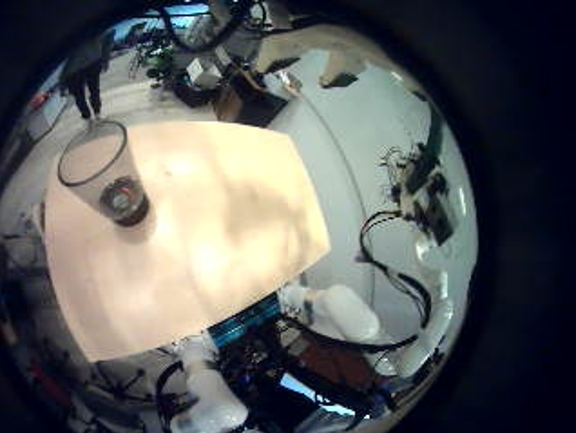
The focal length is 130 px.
Operator: The spot at (x=216, y=270) or the spot at (x=281, y=149), which one's closer?
Robot: The spot at (x=216, y=270).
Operator: Which is nearest the camera out of the spot at (x=227, y=301) and the spot at (x=267, y=247)?
Robot: The spot at (x=227, y=301).
Operator: I'd like to know the distance between the spot at (x=216, y=270) and the spot at (x=326, y=209). No need to be exact.
Robot: About 1141 millimeters.
Operator: Measured from the camera, is the spot at (x=326, y=209) farther than the spot at (x=274, y=232)? (yes/no)
Robot: Yes.
Operator: Given 800 millimeters, is the spot at (x=216, y=158) nearer the camera than that? (yes/no)
Robot: Yes.
Operator: What's the straight distance from the spot at (x=274, y=232) over to the spot at (x=267, y=247)? No need to be exact.
Robot: About 71 millimeters.
Operator: Give me the direct distance from the spot at (x=216, y=158) to the spot at (x=281, y=149). No need to be exact.
Robot: About 414 millimeters.
